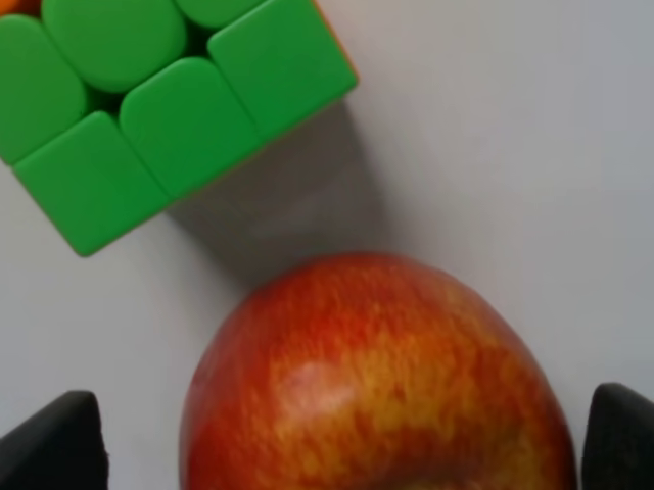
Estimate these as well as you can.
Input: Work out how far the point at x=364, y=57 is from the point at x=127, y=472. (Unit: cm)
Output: 13.0 cm
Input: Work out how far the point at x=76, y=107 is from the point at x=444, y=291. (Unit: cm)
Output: 6.8 cm
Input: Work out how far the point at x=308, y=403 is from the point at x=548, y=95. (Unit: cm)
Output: 10.3 cm
